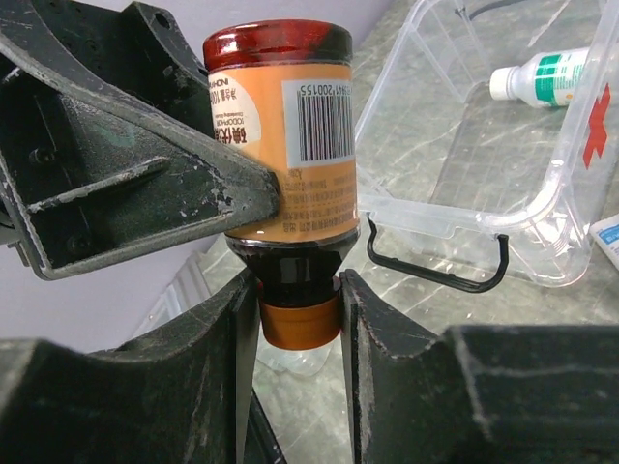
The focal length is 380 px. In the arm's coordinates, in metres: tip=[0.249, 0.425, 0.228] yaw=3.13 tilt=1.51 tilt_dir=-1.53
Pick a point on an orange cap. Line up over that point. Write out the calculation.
Orange cap: pixel (300, 327)
Where the gripper would land: (308, 272)
Gap right in the image ≈ 0.007 m (as if seen from straight overhead; perspective puts the point's pixel left of the landing spot)
Gap up in the image ≈ -0.027 m
Image right, in the arm's axes = (cos(yaw), sin(yaw)) = (cos(3.13), sin(3.13)) = (-1.000, 0.012)
Image up, in the arm's axes = (-sin(yaw), cos(yaw)) = (-0.012, -1.000)
Move = gap right × image right + gap up × image up = 0.007 × (-1.000, 0.012) + (-0.027) × (-0.012, -1.000) = (-0.007, 0.027) m
New position = tip + move = (0.249, 0.425) + (-0.007, 0.027) = (0.242, 0.452) m
Length of the move = √((-0.007)² + 0.027²) = 0.028 m
Already lined up (within 0.02 m)? 0.028 ≥ 0.02, so no
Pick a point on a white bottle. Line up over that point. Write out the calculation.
White bottle: pixel (542, 77)
Where the gripper would land: (308, 272)
Gap right in the image ≈ 0.110 m
Gap up in the image ≈ 0.213 m
Image right, in the arm's axes = (cos(yaw), sin(yaw)) = (cos(3.13), sin(3.13)) = (-1.000, 0.012)
Image up, in the arm's axes = (-sin(yaw), cos(yaw)) = (-0.012, -1.000)
Move = gap right × image right + gap up × image up = 0.110 × (-1.000, 0.012) + 0.213 × (-0.012, -1.000) = (-0.113, -0.212) m
New position = tip + move = (0.249, 0.425) + (-0.113, -0.212) = (0.136, 0.213) m
Length of the move = √((-0.113)² + (-0.212)²) = 0.240 m
Already lined up (within 0.02 m)? 0.240 ≥ 0.02, so no
